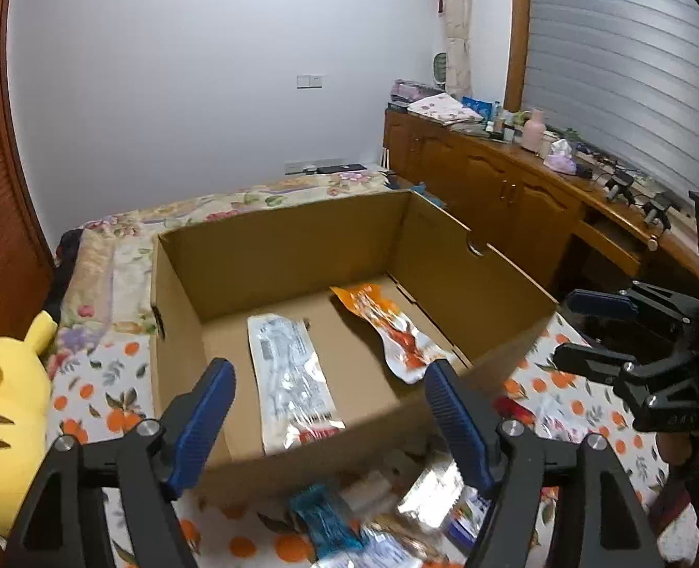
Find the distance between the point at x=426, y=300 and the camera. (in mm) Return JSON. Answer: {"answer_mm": 387}
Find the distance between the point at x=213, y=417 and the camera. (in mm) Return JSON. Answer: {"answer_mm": 89}
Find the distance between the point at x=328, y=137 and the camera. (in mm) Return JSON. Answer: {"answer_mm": 2037}
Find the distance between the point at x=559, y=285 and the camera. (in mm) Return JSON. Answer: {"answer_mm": 1319}
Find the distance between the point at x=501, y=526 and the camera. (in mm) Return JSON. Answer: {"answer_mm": 45}
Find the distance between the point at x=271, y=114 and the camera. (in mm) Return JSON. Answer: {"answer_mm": 1753}
